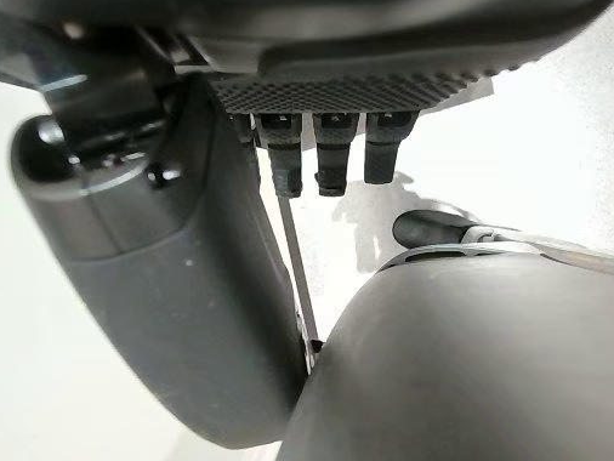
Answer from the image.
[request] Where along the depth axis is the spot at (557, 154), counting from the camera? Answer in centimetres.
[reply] About 54.5 centimetres from the camera.
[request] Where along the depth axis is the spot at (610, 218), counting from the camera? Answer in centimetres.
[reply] About 52.8 centimetres from the camera.
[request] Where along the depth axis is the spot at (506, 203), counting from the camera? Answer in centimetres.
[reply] About 56.6 centimetres from the camera.
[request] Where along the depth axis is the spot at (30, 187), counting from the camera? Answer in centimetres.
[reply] About 4.9 centimetres from the camera.
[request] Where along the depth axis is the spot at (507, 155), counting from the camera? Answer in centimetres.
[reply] About 56.4 centimetres from the camera.
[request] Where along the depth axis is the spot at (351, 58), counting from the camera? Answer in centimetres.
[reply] About 5.8 centimetres from the camera.
